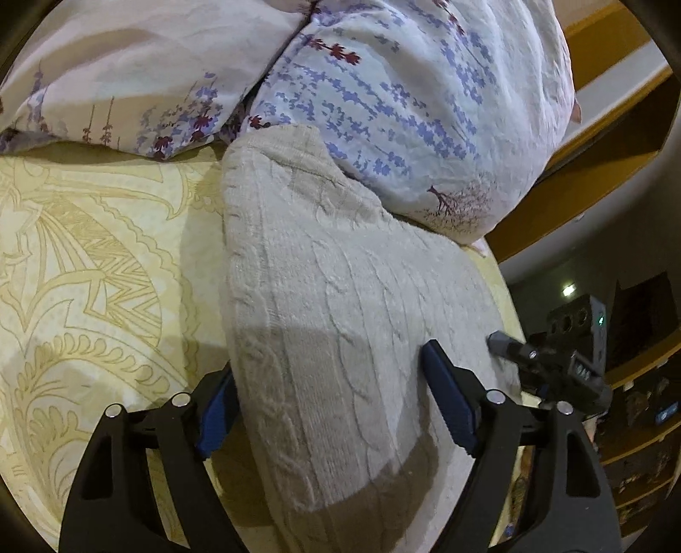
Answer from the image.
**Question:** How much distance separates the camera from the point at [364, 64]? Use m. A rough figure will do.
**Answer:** Roughly 0.12 m.

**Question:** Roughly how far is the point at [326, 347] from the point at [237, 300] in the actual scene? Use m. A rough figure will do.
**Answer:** Somewhere around 0.03 m.

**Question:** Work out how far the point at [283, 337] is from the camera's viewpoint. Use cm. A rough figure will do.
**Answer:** Its depth is about 8 cm.

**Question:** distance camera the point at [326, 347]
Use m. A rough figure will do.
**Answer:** The camera is 0.09 m from the point at [326, 347].

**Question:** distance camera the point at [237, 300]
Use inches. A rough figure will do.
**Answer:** Looks like 3 in.

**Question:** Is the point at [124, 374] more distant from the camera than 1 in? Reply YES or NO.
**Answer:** YES

